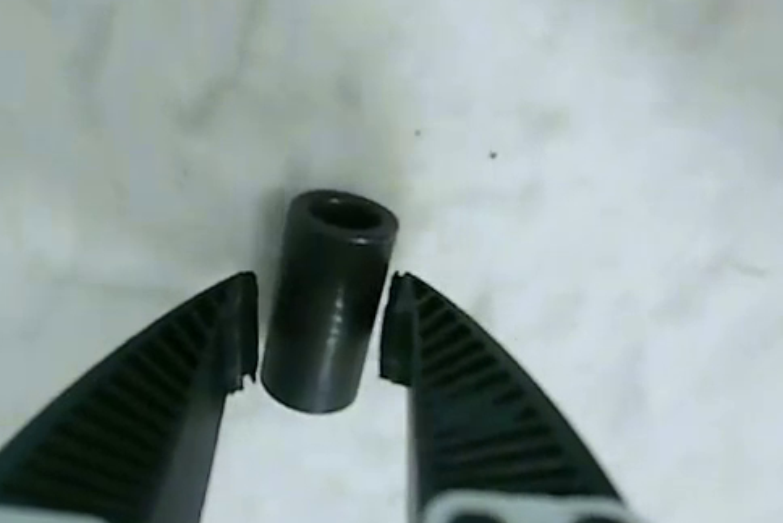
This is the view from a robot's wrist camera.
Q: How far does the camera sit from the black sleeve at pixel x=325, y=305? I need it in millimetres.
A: 121
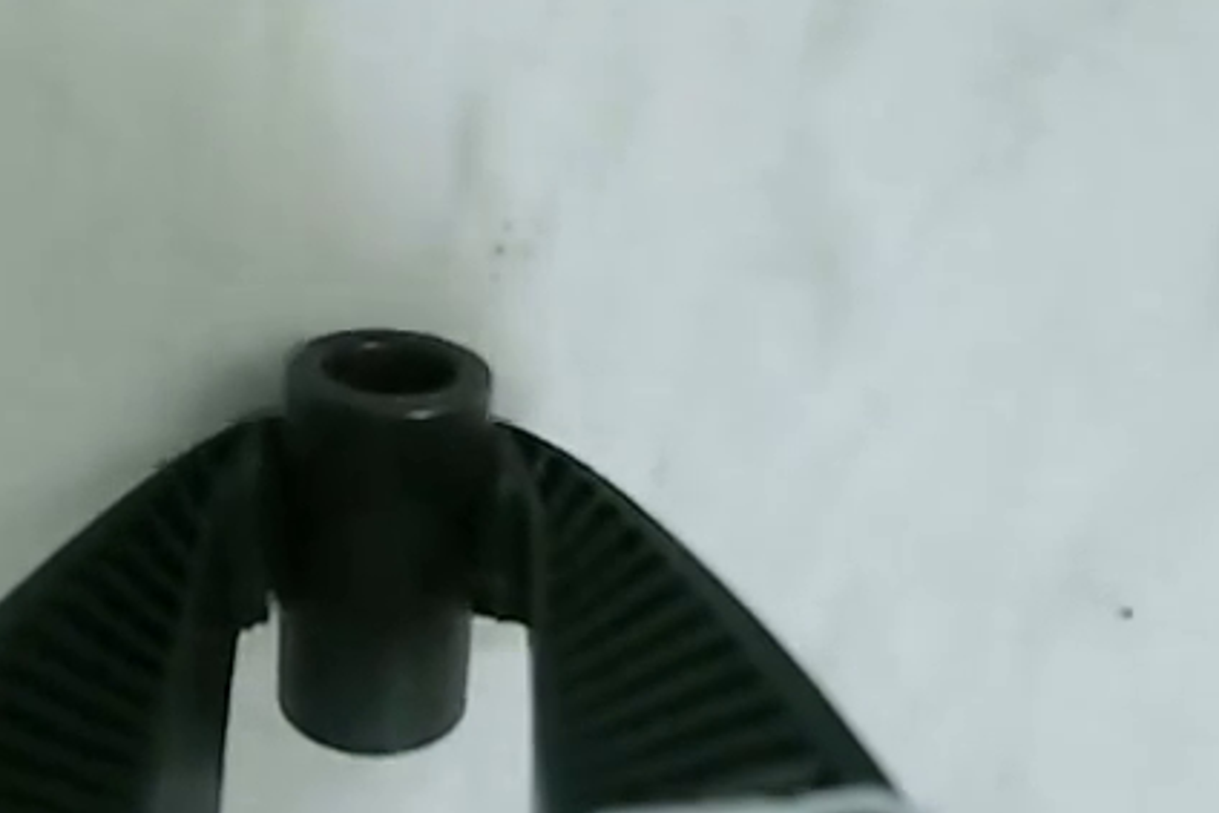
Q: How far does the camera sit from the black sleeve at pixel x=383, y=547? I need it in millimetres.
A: 119
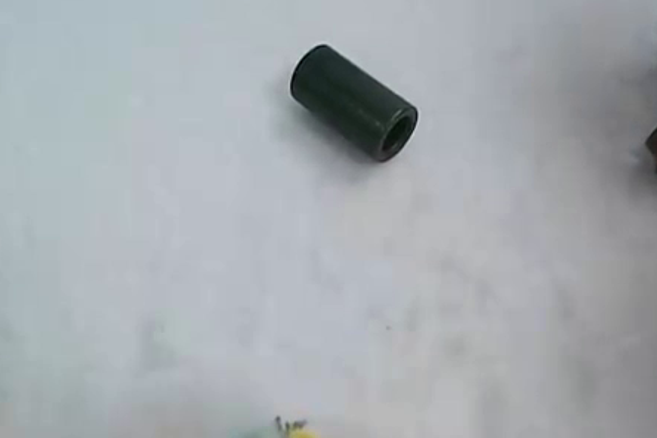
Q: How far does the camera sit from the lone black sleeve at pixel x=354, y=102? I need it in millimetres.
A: 190
